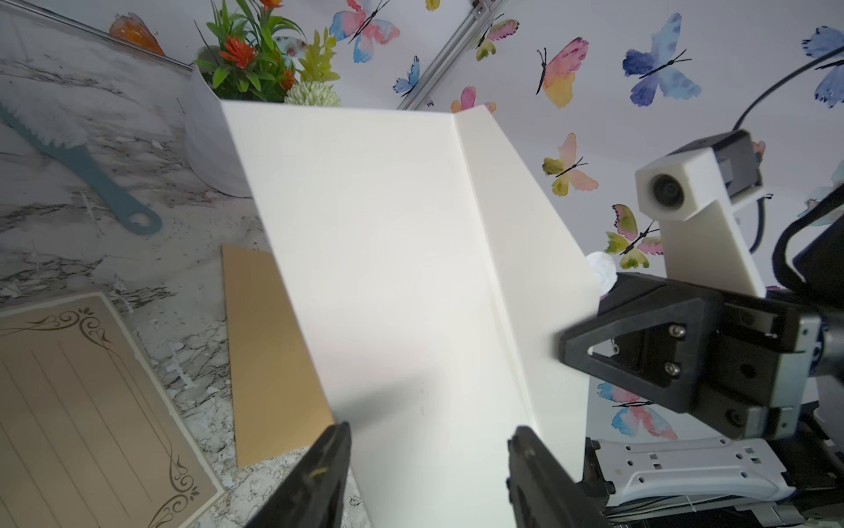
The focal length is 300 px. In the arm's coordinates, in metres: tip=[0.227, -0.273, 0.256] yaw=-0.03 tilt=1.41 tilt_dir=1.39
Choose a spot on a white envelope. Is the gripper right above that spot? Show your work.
White envelope: pixel (441, 279)
Spot straight below the gripper: (372, 462)
Offset right in the picture ~ -0.004 m
Offset up in the picture ~ 0.057 m
Picture right, in the arm's axes = (cos(yaw), sin(yaw)) = (cos(-0.03), sin(-0.03)) = (1.000, -0.030)
Picture up, in the arm's axes = (-sin(yaw), cos(yaw)) = (0.030, 1.000)
Move = offset right * picture right + offset up * picture up = -0.004 * (1.000, -0.030) + 0.057 * (0.030, 1.000) = (-0.002, 0.057) m
Target = tip + move = (0.227, -0.273) + (-0.002, 0.057) = (0.225, -0.216) m
Length of the move = sqrt((-0.002)**2 + 0.057**2) = 0.057 m
Lined up (within 0.02 m)? 0.057 >= 0.02, so no
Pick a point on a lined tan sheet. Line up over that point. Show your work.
Lined tan sheet: pixel (103, 463)
Spot straight below the gripper: (372, 462)
Offset right in the picture ~ -0.074 m
Offset up in the picture ~ 0.036 m
Picture right, in the arm's axes = (cos(yaw), sin(yaw)) = (cos(-0.03), sin(-0.03)) = (1.000, -0.030)
Picture up, in the arm's axes = (-sin(yaw), cos(yaw)) = (0.030, 1.000)
Move = offset right * picture right + offset up * picture up = -0.074 * (1.000, -0.030) + 0.036 * (0.030, 1.000) = (-0.073, 0.038) m
Target = tip + move = (0.227, -0.273) + (-0.073, 0.038) = (0.154, -0.235) m
Length of the move = sqrt((-0.073)**2 + 0.038**2) = 0.082 m
Lined up before moving (within 0.02 m)? 0.082 >= 0.02, so no
